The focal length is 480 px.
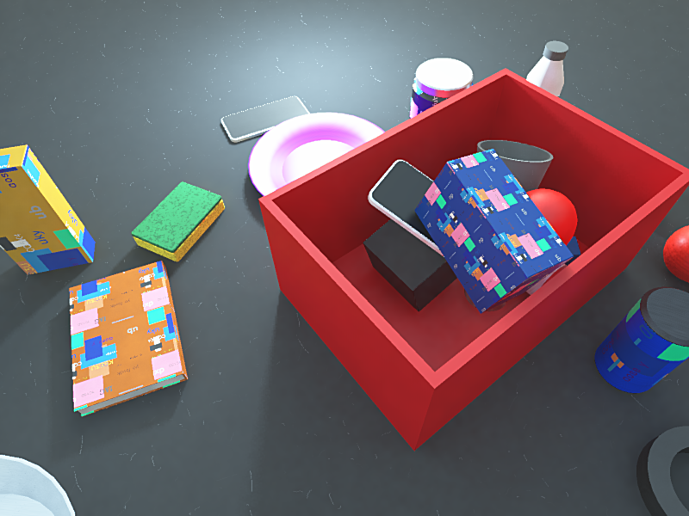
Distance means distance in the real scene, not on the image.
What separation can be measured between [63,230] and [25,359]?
16.3 cm

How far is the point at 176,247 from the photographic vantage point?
0.646 metres

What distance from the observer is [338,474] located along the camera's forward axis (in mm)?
491

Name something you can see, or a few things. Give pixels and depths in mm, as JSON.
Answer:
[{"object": "can", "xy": [647, 341], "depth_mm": 463}, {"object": "box", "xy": [489, 230], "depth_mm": 423}, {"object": "sponge", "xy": [178, 221], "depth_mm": 673}]

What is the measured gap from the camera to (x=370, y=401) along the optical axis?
1.762 ft

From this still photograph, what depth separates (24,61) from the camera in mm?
989

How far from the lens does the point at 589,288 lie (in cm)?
54.5

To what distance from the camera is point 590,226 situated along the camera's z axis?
2.089ft

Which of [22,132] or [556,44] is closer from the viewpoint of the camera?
[556,44]

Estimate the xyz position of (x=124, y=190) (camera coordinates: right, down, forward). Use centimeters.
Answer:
(-34.5, -10.6, 75.1)

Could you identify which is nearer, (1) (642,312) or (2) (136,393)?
(1) (642,312)

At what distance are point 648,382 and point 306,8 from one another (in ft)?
3.311

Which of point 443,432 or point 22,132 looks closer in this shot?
point 443,432

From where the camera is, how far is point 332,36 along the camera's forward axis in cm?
101.9

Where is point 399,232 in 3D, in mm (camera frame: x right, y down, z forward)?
(66, -31, 580)

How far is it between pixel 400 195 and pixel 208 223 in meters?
0.313

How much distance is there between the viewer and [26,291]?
2.098 ft

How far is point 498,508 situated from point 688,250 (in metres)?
0.387
